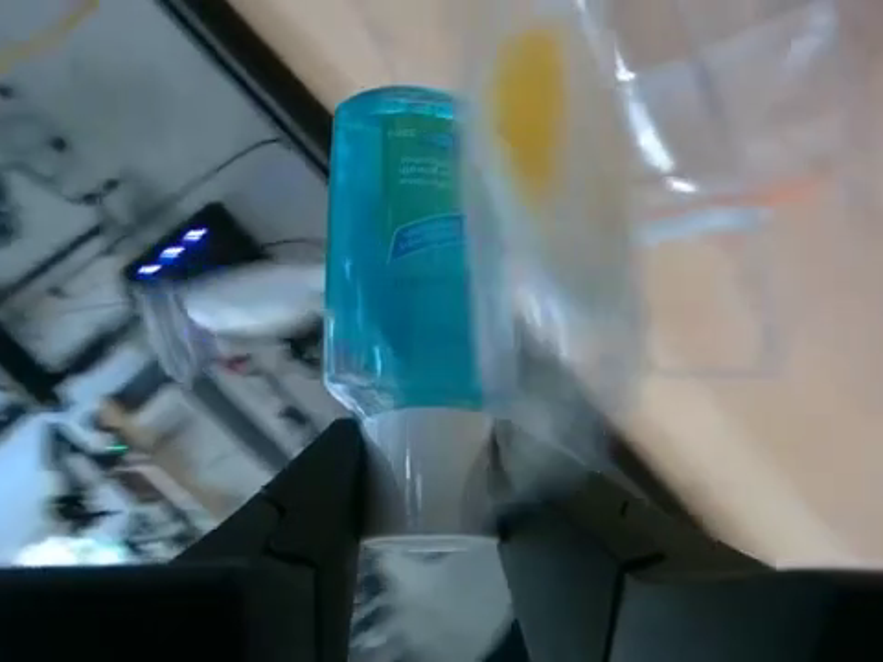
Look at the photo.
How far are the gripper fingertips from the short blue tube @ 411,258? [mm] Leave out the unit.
34
